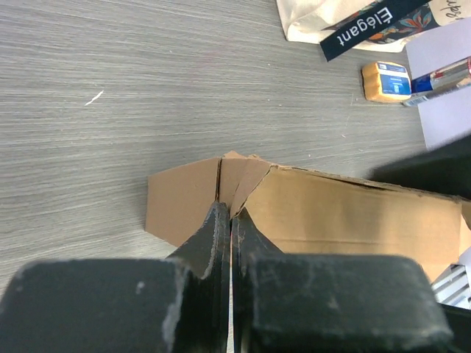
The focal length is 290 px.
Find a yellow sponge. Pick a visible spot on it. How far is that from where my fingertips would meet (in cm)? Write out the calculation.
Where the fingertips would meet: pixel (229, 213), depth ≈ 14.9 cm
Yellow sponge: pixel (386, 81), depth ≈ 53.7 cm
Forward = object depth - fingertip depth = 53.7 - 14.9 = 38.8 cm
Right of the fingertips ≈ 28.5 cm
Down from the fingertips ≈ -20.0 cm
Straight-line distance = sqrt(forward^2 + right^2 + down^2) = sqrt(38.8^2 + 28.5^2 + (-20.0)^2) = 52.1 cm
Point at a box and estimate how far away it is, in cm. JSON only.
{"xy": [310, 211], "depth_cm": 18.9}
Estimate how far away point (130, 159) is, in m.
0.314
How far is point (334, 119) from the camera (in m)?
0.497
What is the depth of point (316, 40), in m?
0.491
